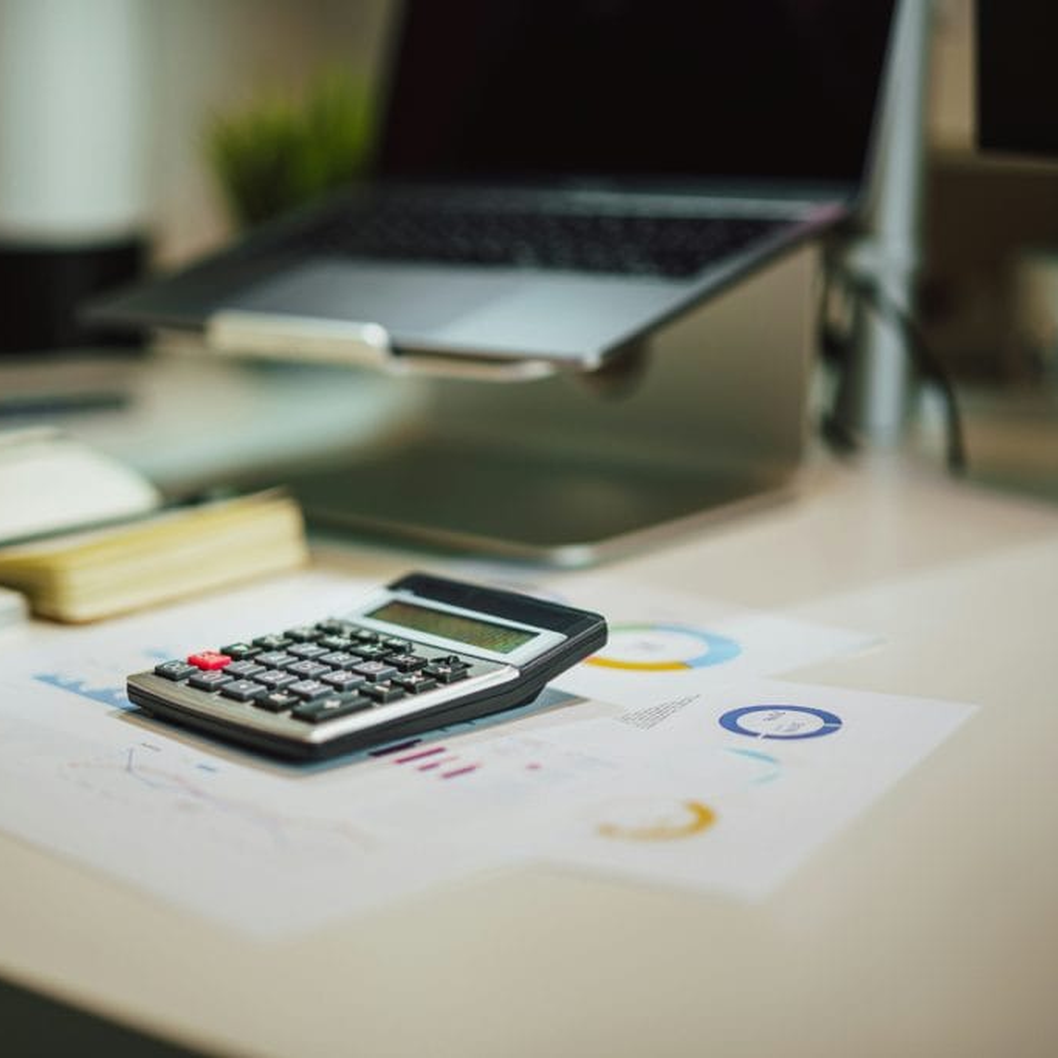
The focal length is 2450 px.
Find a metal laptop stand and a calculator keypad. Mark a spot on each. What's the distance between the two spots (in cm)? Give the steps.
Metal laptop stand: at (569, 432), depth ~ 126.9 cm
Calculator keypad: at (319, 671), depth ~ 84.5 cm
Gap across the image ~ 16.2 cm
Depth gap = 126.9 - 84.5 = 42.4 cm
Distance = sqrt(gap across the image**2 + depth gap**2) = sqrt(16.2**2 + 42.4**2) = 45.4 cm
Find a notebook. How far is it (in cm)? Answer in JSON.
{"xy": [62, 522], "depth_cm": 103.4}
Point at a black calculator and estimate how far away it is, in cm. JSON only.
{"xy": [372, 668], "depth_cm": 84.4}
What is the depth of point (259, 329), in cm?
109.6
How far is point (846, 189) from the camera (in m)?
1.156
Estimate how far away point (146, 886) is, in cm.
74.3
